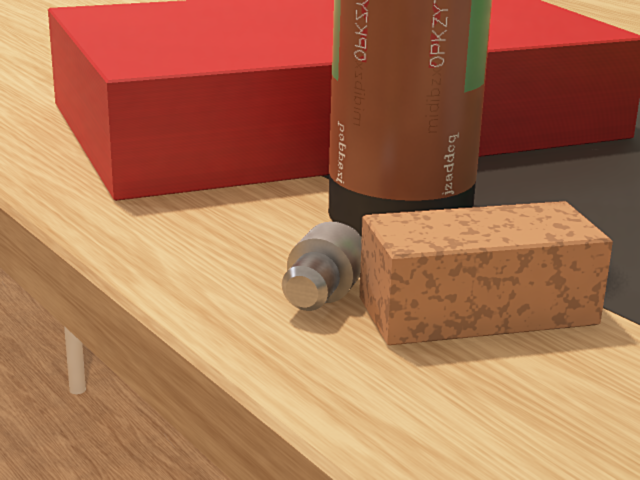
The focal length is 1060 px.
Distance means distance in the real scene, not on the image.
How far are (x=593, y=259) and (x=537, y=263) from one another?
0.054 ft

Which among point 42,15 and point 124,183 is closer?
point 124,183

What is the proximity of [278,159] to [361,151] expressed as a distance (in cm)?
5.9

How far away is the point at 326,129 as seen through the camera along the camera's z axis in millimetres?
393

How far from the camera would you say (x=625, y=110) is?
44.3 centimetres

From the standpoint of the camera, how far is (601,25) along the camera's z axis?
0.451m

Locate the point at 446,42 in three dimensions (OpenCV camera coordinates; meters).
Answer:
(0.038, -0.060, 0.320)

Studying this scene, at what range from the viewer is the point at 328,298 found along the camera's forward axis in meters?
0.305

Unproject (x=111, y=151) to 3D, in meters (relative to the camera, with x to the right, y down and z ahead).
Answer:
(-0.072, -0.030, 0.364)

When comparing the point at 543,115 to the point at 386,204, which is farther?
the point at 543,115

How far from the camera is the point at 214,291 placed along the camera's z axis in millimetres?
311

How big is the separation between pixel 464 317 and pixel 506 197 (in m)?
0.111

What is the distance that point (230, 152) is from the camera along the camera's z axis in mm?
382

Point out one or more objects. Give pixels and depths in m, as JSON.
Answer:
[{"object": "box", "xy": [272, 86], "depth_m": 0.378}]

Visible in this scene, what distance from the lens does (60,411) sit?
1.794m

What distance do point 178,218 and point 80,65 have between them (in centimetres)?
8.1

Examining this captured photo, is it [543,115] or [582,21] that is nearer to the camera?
[543,115]

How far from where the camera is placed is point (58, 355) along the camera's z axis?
6.442 feet
